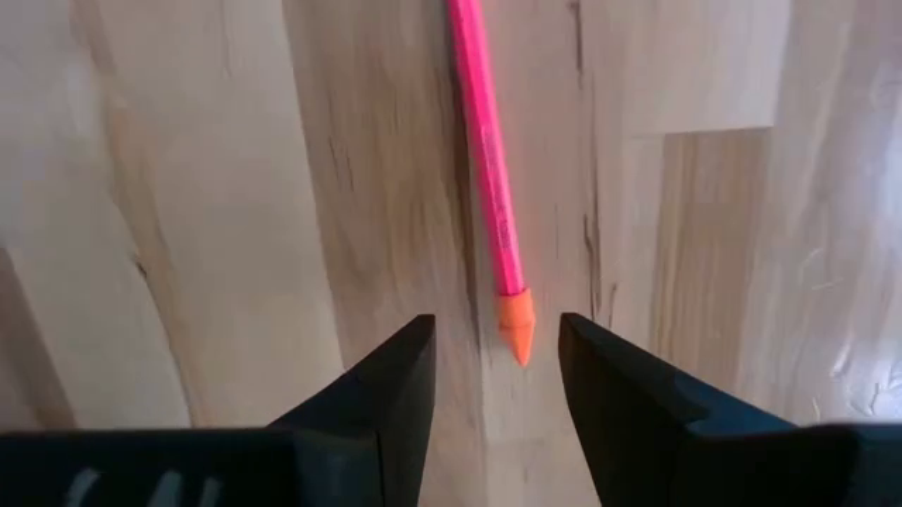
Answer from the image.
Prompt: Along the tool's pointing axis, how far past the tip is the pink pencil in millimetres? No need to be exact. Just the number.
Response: 32

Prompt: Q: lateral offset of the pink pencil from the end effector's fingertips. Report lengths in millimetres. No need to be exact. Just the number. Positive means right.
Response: -8

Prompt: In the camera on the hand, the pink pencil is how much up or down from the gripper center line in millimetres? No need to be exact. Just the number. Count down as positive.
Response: -65

